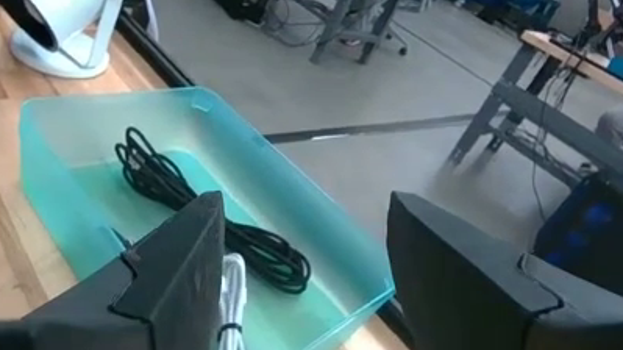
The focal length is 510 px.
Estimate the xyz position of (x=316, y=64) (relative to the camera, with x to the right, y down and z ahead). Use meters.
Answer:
(0.026, -0.729, 3.330)

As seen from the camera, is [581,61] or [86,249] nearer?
[86,249]

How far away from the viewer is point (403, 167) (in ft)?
8.825

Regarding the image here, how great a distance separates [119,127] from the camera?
41.5cm

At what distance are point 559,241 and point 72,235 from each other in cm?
250.1

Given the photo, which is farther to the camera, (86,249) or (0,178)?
(0,178)

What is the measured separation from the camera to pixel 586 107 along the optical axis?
3.102m

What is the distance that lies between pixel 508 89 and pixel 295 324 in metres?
2.674

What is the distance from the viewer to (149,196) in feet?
1.351

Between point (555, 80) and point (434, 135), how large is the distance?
727mm

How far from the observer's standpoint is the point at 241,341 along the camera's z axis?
0.331 meters

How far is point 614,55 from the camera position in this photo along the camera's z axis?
8.636 feet

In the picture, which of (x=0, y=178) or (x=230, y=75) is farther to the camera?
(x=230, y=75)

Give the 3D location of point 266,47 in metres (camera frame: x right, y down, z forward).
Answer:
(-0.292, -0.813, 3.183)

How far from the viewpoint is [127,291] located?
0.064 meters

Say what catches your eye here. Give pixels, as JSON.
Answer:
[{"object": "thin black cable", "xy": [270, 260]}, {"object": "silvery-white cord", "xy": [234, 321]}]

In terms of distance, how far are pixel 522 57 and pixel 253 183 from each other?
2.629m

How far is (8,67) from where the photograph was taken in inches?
18.55
